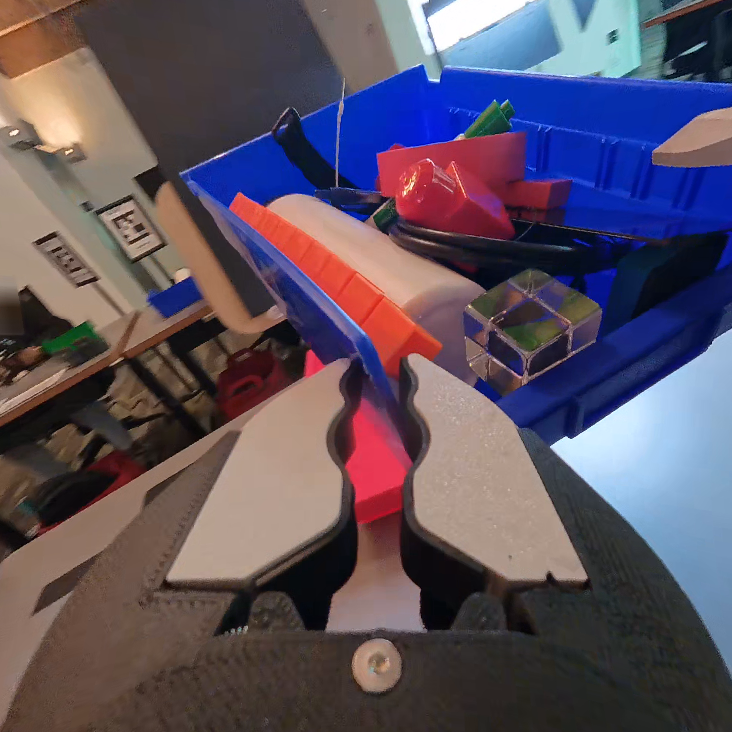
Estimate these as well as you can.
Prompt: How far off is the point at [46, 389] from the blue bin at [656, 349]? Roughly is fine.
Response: Approximately 1980 mm.

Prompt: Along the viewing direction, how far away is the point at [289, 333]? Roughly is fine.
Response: Depth: 2498 mm.

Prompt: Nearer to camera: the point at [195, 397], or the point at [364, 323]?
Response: It's the point at [364, 323].

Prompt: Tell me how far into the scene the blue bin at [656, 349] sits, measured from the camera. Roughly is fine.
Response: The camera is 150 mm from the blue bin at [656, 349].

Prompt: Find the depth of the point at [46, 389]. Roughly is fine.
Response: Somewhere near 1612 mm.

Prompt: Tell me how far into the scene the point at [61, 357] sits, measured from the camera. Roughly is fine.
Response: Close to 1672 mm.

